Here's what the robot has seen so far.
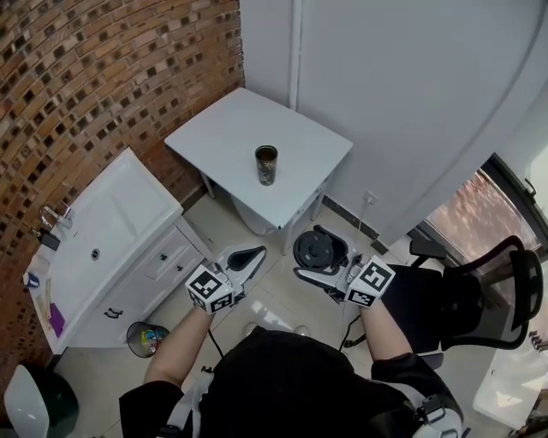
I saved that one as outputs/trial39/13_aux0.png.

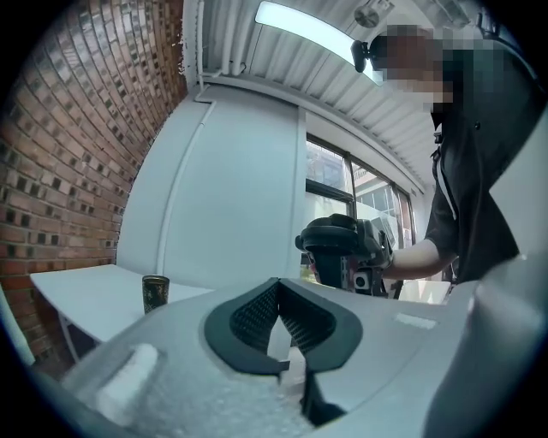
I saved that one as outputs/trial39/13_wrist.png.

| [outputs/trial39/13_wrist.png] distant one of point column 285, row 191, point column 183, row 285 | point column 285, row 191 |
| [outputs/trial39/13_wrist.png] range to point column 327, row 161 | 172.7 centimeters |
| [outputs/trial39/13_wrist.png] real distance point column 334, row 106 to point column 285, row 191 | 155.1 centimeters |
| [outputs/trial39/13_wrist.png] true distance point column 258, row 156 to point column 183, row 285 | 109.2 centimeters |
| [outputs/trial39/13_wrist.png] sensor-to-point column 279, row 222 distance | 96.4 centimeters |
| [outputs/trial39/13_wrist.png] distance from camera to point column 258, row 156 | 102.5 centimeters |
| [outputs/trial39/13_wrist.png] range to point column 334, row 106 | 138.6 centimeters |
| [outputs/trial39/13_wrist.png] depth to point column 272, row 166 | 104.3 centimeters |
